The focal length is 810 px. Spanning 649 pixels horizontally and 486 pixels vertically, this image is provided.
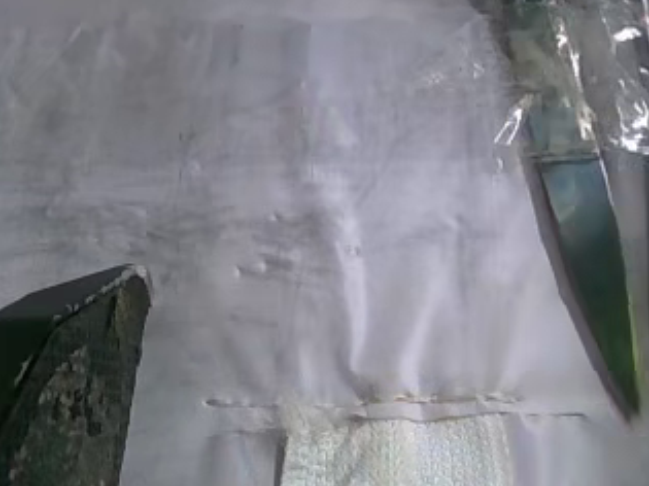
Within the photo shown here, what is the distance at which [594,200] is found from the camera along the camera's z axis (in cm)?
11.0

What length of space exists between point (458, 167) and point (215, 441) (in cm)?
5.0

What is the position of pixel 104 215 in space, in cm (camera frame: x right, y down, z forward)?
(-3.1, -0.4, 11.6)

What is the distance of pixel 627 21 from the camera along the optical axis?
0.13 m

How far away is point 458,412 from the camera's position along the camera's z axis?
0.309 ft

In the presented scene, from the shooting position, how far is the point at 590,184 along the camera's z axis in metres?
0.11

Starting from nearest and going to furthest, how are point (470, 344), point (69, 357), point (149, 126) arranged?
1. point (69, 357)
2. point (470, 344)
3. point (149, 126)

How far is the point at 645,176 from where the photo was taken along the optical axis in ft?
0.37

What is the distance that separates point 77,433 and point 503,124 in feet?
0.24

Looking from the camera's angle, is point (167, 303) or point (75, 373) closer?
point (75, 373)

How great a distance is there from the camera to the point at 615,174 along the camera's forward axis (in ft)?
0.37

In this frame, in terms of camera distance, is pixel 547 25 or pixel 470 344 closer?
pixel 470 344

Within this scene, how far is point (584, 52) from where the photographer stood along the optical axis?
12.8cm

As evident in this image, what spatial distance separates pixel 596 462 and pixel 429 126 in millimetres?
53

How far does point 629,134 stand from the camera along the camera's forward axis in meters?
0.12

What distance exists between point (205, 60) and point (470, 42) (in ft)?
0.14

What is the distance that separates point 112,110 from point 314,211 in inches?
1.53

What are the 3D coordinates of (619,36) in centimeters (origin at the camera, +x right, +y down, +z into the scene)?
(4.8, -3.3, 13.0)

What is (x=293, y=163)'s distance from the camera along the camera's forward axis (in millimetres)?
119

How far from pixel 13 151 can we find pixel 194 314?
42 mm

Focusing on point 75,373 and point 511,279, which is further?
point 511,279

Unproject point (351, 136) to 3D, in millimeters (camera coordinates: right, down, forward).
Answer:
(4, -16, 121)

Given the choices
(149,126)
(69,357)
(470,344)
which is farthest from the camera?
(149,126)
